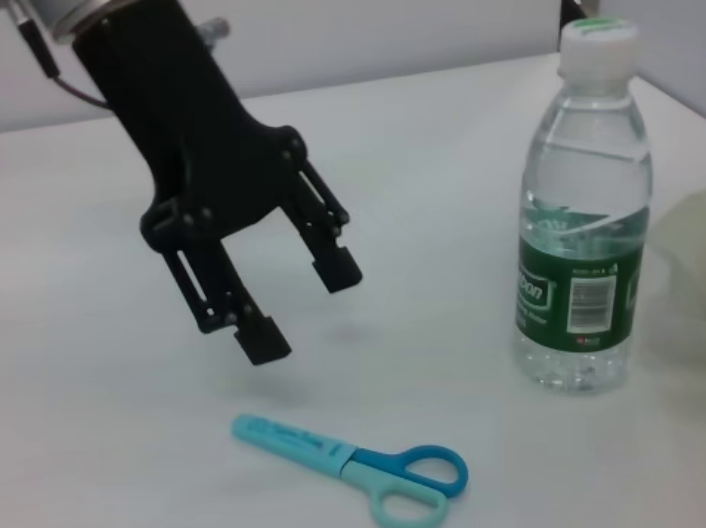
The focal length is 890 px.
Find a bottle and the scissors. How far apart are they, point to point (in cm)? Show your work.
Bottle: at (587, 177), depth ≈ 39.0 cm
Scissors: at (380, 472), depth ≈ 40.9 cm
Offset in the image plane ≈ 15.9 cm
Depth offset = 40.9 - 39.0 = 1.9 cm
Total distance = sqrt(offset in the image plane^2 + depth offset^2) = sqrt(15.9^2 + 1.9^2) = 16.0 cm
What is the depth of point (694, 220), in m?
0.497
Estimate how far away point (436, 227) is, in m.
0.612
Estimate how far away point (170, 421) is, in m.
0.457
